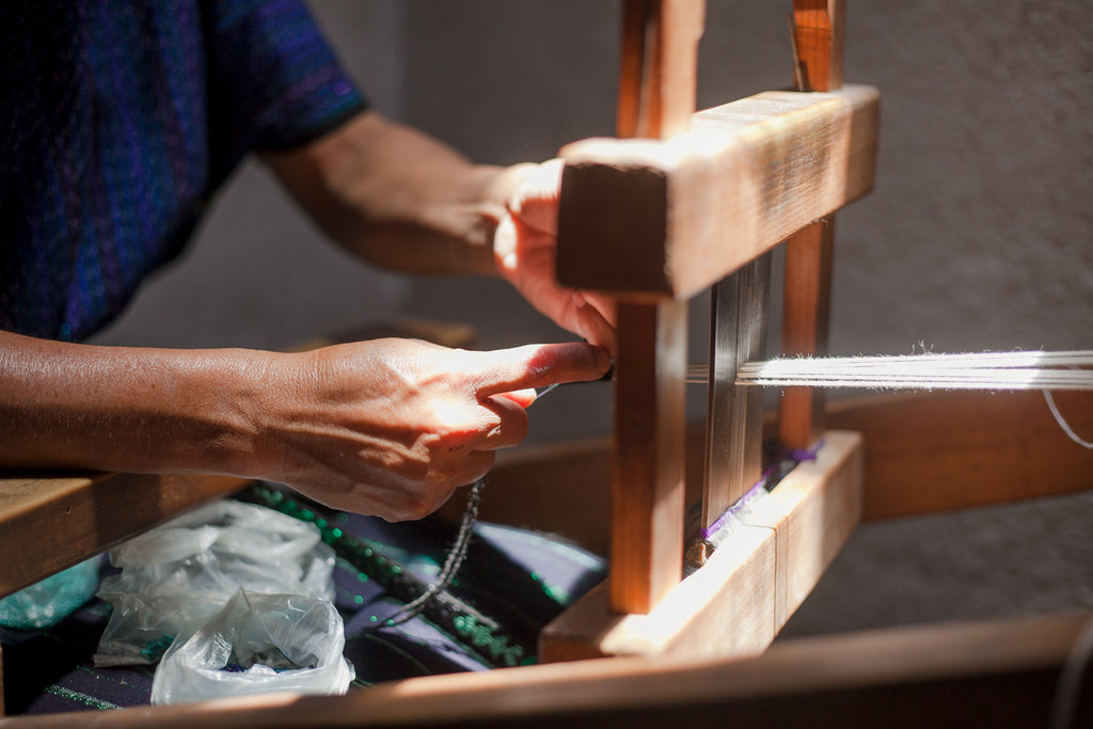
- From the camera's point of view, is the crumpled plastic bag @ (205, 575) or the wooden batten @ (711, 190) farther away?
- The crumpled plastic bag is further away.
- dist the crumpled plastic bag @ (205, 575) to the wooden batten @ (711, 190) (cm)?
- Roughly 39.3 centimetres in a straight line.
